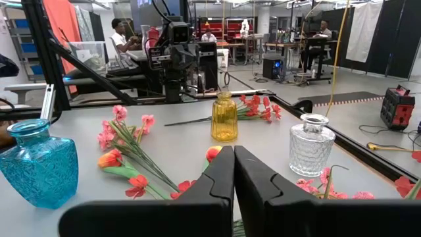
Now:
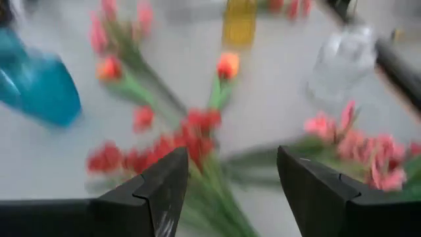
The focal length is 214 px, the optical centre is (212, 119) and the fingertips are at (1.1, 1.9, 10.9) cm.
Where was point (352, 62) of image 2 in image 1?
[317, 136]
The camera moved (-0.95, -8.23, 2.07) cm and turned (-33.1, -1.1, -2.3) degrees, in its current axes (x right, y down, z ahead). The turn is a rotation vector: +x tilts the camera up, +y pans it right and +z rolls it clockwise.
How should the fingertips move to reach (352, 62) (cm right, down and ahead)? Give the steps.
Match in image 1: (317, 136)
Lens distortion: small
With the camera's turn undone = (317, 136) rotated by (33.1, 1.1, 2.3) degrees = (338, 7)
Parallax in y = 7 - 62 = -55 px
Pixels from centre = 7 - 119 = -112 px
Depth = (focal length · move down - pixels from centre · move ahead) / parallax = (214 · (-8.23) - (-112) · 2.07) / (-55) = (-1761.22 - (-231.84)) / (-55) = -1529.38 / (-55) = 27.8 cm
Right of the camera ≈ 18.4 cm
Down from the camera ≈ -7.4 cm
Offset = (right, down, depth) - fingertips = (18.4, -7.4, 27.8) - (1.1, 1.9, 10.9) = (17.3, -9.3, 16.9) cm
Would closing now pinch that exact spot? no
